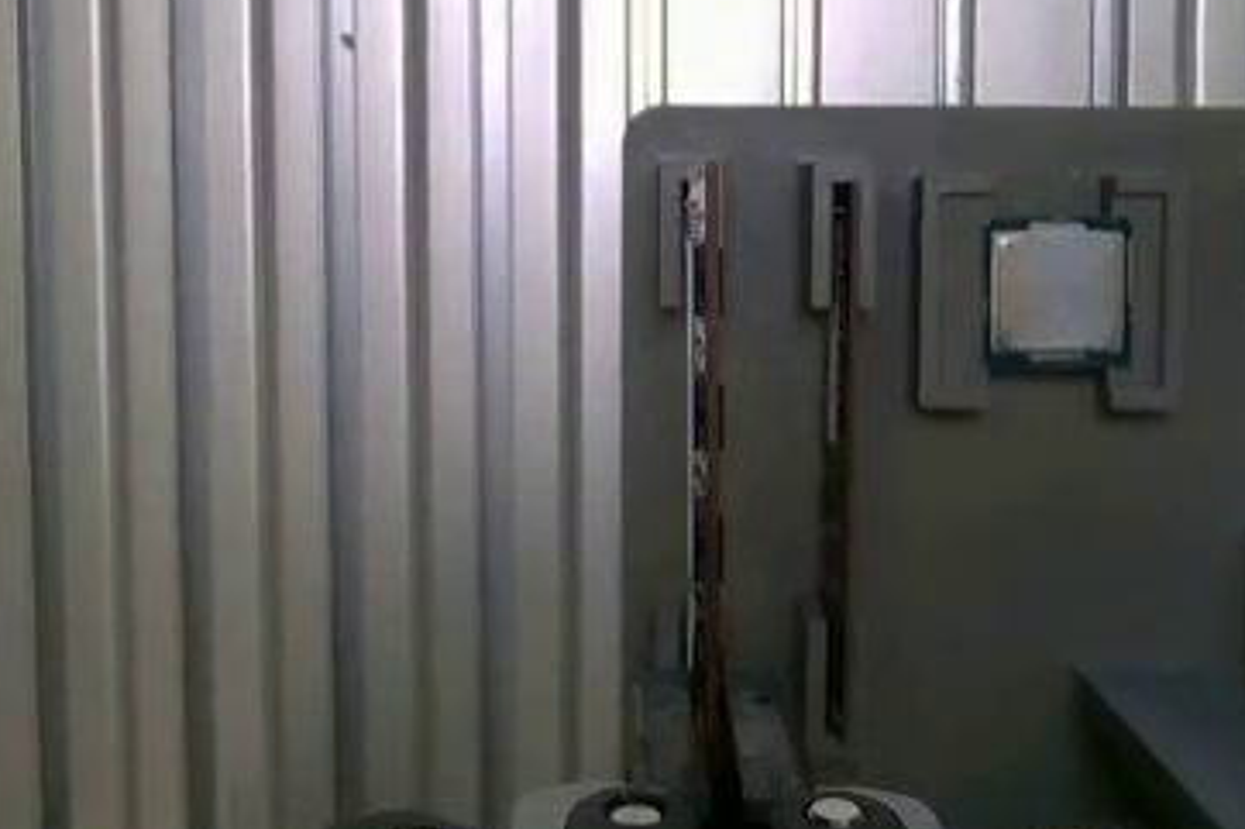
Operator: The square silver processor — how wide is it in reality?
A: 0.071m
B: 0.156m
C: 0.033m
Robot: C
Operator: Can you tell how far the square silver processor is from the camera?
A: 0.636m
B: 0.327m
Robot: B
